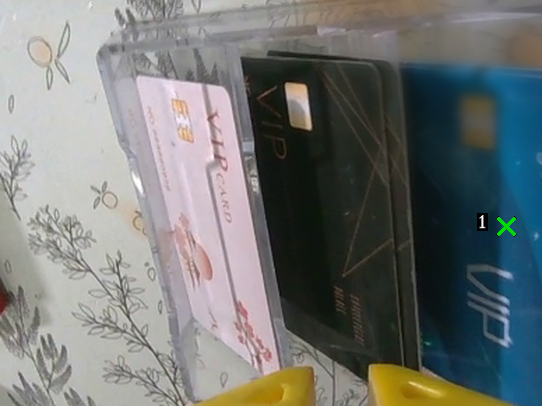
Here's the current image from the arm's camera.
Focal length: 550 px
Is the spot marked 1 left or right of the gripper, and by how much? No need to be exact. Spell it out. Four centimetres to the right
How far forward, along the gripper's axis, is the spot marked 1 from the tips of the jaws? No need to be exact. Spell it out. Three centimetres
